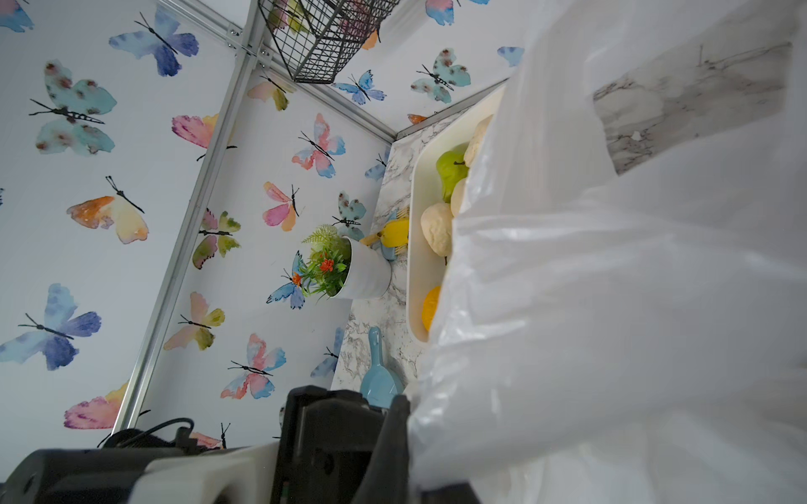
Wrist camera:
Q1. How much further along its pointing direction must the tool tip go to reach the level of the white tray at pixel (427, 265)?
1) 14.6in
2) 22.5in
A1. 1

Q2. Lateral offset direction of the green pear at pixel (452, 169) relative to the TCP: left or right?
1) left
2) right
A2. 2

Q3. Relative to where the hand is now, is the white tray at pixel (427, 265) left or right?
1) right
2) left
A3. 1

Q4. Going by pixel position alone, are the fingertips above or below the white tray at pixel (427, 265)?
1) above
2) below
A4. 2

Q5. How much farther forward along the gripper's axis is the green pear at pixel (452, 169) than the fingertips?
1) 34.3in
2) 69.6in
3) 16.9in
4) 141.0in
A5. 3

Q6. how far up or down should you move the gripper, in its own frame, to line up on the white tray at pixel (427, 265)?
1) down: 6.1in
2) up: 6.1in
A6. 1

